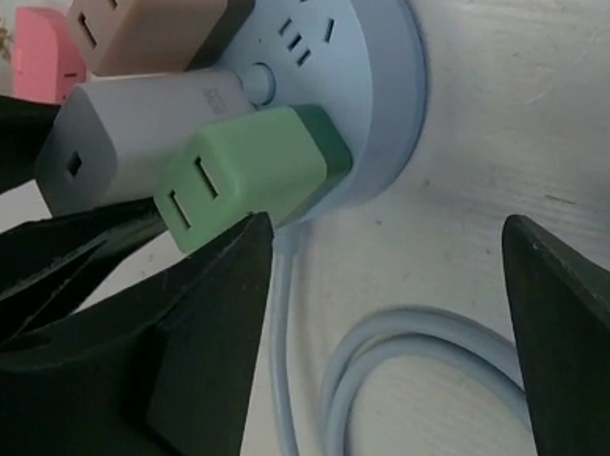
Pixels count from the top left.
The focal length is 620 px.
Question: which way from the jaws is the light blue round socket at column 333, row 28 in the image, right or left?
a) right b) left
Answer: b)

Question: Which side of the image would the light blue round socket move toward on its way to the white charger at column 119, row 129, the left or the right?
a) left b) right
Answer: a)

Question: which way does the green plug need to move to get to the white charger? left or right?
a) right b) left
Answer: b)

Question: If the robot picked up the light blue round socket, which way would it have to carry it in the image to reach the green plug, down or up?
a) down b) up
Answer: a)

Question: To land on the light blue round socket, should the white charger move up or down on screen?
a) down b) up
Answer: b)

